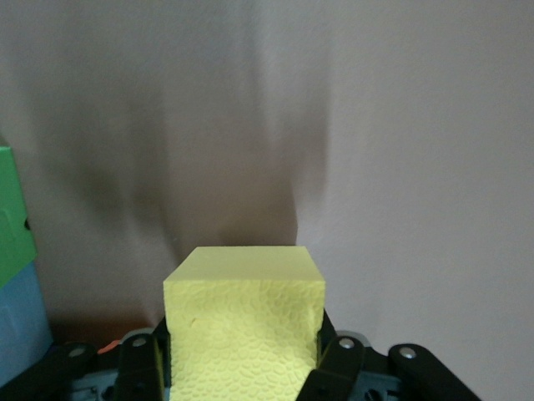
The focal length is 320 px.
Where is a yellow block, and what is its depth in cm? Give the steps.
Pixel: (244, 305)
Opposite edges: (167, 323), (320, 323)
Size in pixels = 320 − 167 = 153 px
True size ≈ 5.9 cm
Depth = focal length × true size / size in pixels = 320 × 5.9 / 153 = 12.3 cm
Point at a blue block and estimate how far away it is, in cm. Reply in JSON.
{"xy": [25, 330], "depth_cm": 17.3}
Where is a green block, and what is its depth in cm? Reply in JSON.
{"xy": [17, 246], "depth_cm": 16.3}
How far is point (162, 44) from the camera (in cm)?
14.7
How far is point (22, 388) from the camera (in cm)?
9.0
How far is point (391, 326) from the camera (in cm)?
22.6
